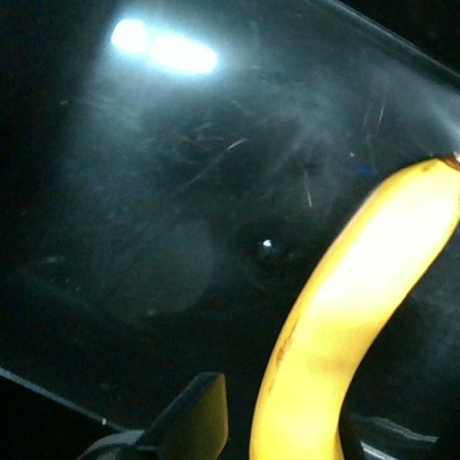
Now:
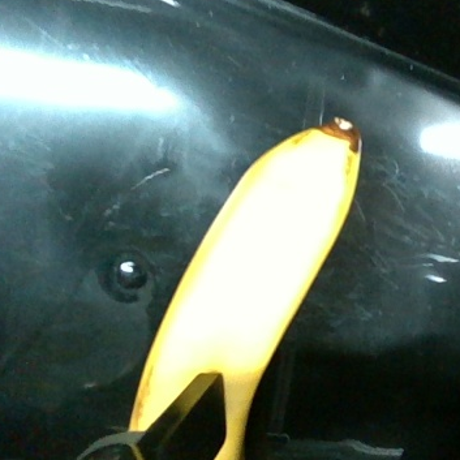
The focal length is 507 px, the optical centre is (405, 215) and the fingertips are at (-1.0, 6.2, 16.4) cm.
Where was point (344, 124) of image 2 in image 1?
out of view
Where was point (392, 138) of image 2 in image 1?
out of view
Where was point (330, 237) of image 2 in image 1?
[437, 248]
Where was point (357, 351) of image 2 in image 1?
[437, 338]
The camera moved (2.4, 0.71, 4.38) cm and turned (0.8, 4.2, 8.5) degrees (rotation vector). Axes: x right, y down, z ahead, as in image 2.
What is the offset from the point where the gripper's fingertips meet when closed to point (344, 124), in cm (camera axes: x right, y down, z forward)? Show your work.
In image 1: out of view, so can't triangulate
Depth ≈ 16.5 cm
Right of the camera = (x - centre x) · depth / focal length = (344 - 405) · 16.5 / 507 = -2.0 cm
Down from the camera = (y - centre y) · depth / focal length = (124 - 215) · 16.5 / 507 = -3.0 cm
Offset = (right, down, depth) - fingertips = (-2.0, -3.0, 16.5) - (-1.0, 6.2, 16.4) = (-1.0, -9.2, 0.1) cm
Between the fingers? no
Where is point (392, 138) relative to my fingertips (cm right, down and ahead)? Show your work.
In image 1: out of view, so can't triangulate
Depth ≈ 18.7 cm
Right of the camera = (x - centre x) · depth / focal length = (392 - 405) · 18.7 / 507 = -0.5 cm
Down from the camera = (y - centre y) · depth / focal length = (138 - 215) · 18.7 / 507 = -2.8 cm
Offset = (right, down, depth) - fingertips = (-0.5, -2.8, 18.7) - (-1.0, 6.2, 16.4) = (0.5, -9.0, 2.3) cm
Between the fingers? no
